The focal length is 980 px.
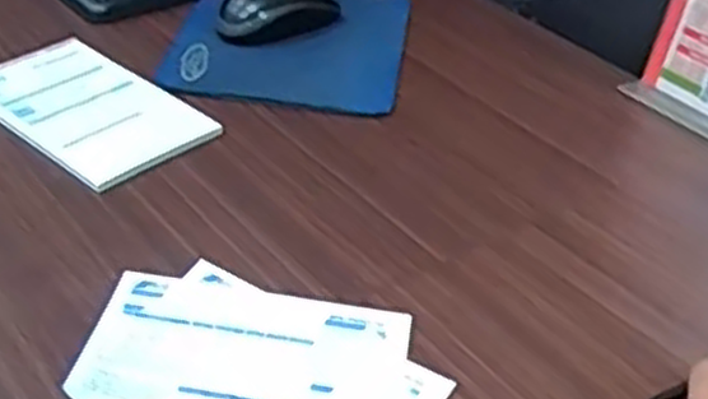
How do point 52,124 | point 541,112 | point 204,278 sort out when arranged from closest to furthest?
point 204,278
point 52,124
point 541,112

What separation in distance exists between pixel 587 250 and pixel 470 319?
0.359ft

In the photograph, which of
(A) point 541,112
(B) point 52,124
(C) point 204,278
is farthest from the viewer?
(A) point 541,112

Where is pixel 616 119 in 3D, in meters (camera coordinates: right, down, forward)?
(0.197, -0.059, 0.756)

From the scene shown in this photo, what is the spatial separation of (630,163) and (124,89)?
0.37 metres

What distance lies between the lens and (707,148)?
2.402 feet

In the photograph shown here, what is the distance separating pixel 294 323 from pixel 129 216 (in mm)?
139

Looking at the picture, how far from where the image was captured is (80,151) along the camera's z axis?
2.091 feet

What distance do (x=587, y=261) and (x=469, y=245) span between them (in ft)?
0.25

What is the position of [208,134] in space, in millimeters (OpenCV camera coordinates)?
(-100, -44, 664)

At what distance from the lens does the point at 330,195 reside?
62.0 cm

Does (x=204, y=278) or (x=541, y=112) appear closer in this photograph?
(x=204, y=278)

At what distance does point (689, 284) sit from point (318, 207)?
0.23 metres

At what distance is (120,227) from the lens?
0.58 m

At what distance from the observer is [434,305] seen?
0.56 metres

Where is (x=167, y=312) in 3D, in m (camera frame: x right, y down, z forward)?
(-0.102, 0.062, 0.528)

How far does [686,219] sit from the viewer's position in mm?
662

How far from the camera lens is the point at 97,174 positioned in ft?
2.04

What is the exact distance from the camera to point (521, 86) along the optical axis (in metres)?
0.77

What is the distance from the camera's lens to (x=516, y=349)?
541mm

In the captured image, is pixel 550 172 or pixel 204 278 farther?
pixel 550 172

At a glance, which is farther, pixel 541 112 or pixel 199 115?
pixel 541 112

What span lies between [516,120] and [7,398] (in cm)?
42.3
